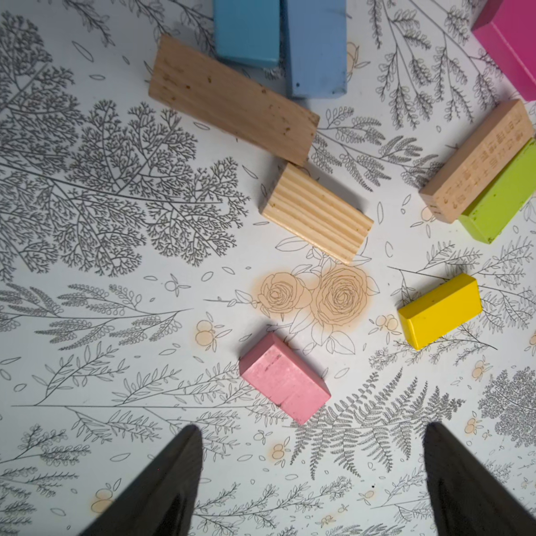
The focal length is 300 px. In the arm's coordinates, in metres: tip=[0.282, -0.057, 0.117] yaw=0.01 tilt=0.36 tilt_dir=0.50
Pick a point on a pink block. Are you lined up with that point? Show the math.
Pink block: at (273, 369)
Where the gripper would land: (258, 304)
Error right in the image ~ 0.005 m
Error up in the image ~ -0.036 m
Image right, in the arm's axes = (cos(yaw), sin(yaw)) = (cos(0.01), sin(0.01)) = (1.000, 0.010)
Image up, in the arm's axes = (-sin(yaw), cos(yaw)) = (-0.010, 1.000)
Move = error right * image right + error up * image up = 0.005 * (1.000, 0.010) + (-0.036) * (-0.010, 1.000) = (0.005, -0.036) m
Target = tip + move = (0.282, -0.057) + (0.005, -0.036) = (0.287, -0.093) m
Distance to move = sqrt(0.005**2 + (-0.036)**2) = 0.036 m
Lined up (within 0.02 m)? 0.036 >= 0.02, so no
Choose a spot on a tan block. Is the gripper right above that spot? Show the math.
Tan block: at (195, 84)
Where the gripper would land: (258, 304)
Error right in the image ~ -0.024 m
Error up in the image ~ 0.109 m
Image right, in the arm's axes = (cos(yaw), sin(yaw)) = (cos(0.01), sin(0.01)) = (1.000, 0.010)
Image up, in the arm's axes = (-sin(yaw), cos(yaw)) = (-0.010, 1.000)
Move = error right * image right + error up * image up = -0.024 * (1.000, 0.010) + 0.109 * (-0.010, 1.000) = (-0.025, 0.109) m
Target = tip + move = (0.282, -0.057) + (-0.025, 0.109) = (0.257, 0.052) m
Distance to move = sqrt((-0.025)**2 + 0.109**2) = 0.112 m
Lined up (within 0.02 m)? 0.112 >= 0.02, so no
